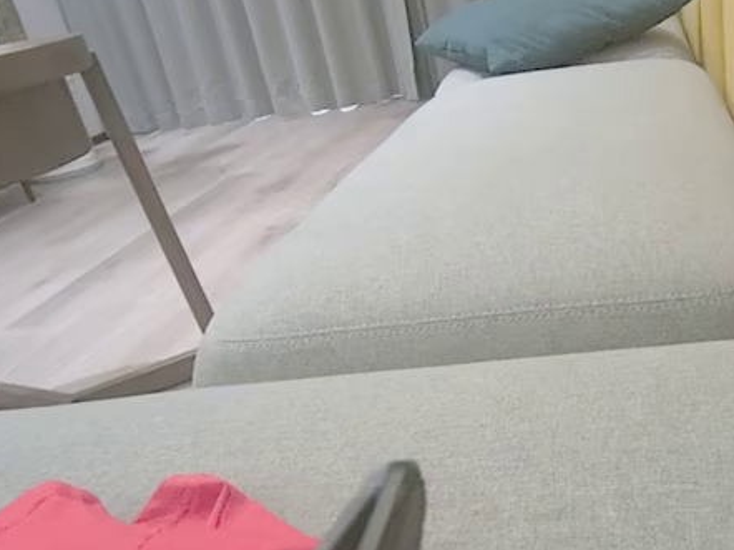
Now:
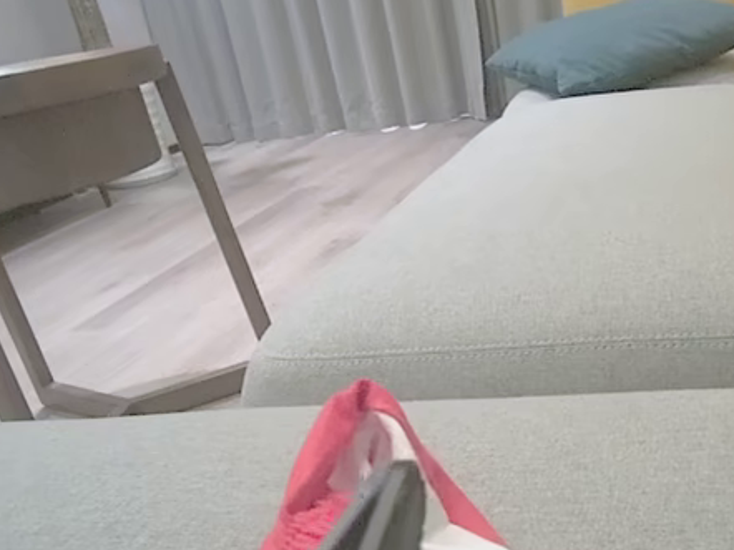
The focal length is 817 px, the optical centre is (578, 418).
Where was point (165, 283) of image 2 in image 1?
[98, 277]
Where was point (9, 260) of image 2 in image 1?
out of view
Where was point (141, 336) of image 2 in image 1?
[78, 332]
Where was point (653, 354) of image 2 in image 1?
[590, 320]
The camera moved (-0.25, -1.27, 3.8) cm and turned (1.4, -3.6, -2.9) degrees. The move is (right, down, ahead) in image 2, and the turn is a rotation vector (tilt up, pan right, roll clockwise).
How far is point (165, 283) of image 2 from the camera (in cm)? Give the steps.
Same point in image 1: (98, 277)
Lens distortion: small
Corrected for the turn = (98, 277) rotated by (-1.4, 3.6, 2.9) degrees = (173, 280)
Parallax in x = 173 − 165 = 8 px, too small to triangulate
Estimated depth ≈ 209.3 cm
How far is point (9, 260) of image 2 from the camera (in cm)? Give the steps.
Same point in image 1: out of view, so can't triangulate
Estimated depth ≈ 250.0 cm
